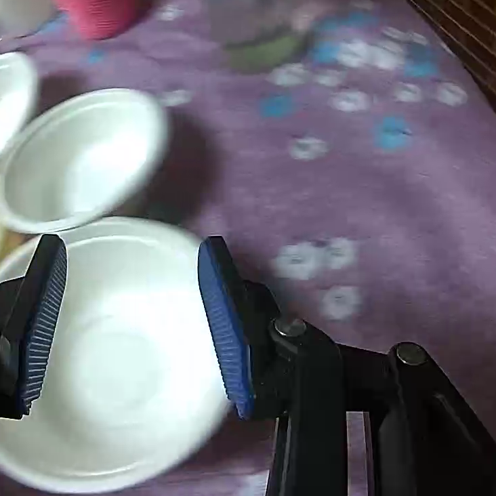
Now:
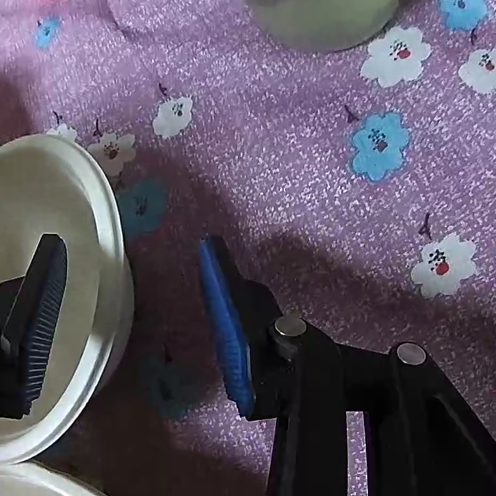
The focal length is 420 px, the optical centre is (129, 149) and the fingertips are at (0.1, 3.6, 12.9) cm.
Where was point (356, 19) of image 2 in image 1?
[271, 59]
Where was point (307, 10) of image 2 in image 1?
[250, 54]
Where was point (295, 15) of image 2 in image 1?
[243, 53]
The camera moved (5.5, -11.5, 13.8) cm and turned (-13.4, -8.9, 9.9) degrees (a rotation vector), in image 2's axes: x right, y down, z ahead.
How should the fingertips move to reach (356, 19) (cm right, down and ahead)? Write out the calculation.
In image 1: (271, 59)
Lens distortion: large, but it mostly cancels out here
Without the rotation = (271, 59) rotated by (13.4, 8.9, -9.9) degrees = (336, -96)
Shift in y = -96 - 19 = -115 px
Pixels from centre = -96 - 149 = -245 px
Depth = (focal length * move down - pixels from centre * move ahead) / shift = (420 * (-11.5) - (-245) * 13.8) / (-115) = (-4830 - (-3381)) / (-115) = -1449 / (-115) = 12.6 cm
Right of the camera ≈ 7.9 cm
Down from the camera ≈ -4.5 cm
From the fingertips = (right, down, depth) - fingertips = (7.9, -4.5, 12.6) - (0.1, 3.6, 12.9) = (7.8, -8.1, -0.3) cm
Between the fingers? no
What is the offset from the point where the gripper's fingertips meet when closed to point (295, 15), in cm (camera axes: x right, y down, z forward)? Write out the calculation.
In image 1: (243, 53)
Lens distortion: large, but it mostly cancels out here
Without the rotation = (243, 53) rotated by (13.4, 8.9, -9.9) degrees = (301, -95)
Shift in y = -95 - 15 = -110 px
Pixels from centre = -95 - 149 = -244 px
Depth = (focal length * move down - pixels from centre * move ahead) / shift = (420 * (-11.5) - (-244) * 13.8) / (-110) = (-4830 - (-3367.2)) / (-110) = -1462.8 / (-110) = 13.3 cm
Right of the camera ≈ 5.8 cm
Down from the camera ≈ -4.7 cm
From the fingertips = (right, down, depth) - fingertips = (5.8, -4.7, 13.3) - (0.1, 3.6, 12.9) = (5.7, -8.3, 0.4) cm
Between the fingers? no
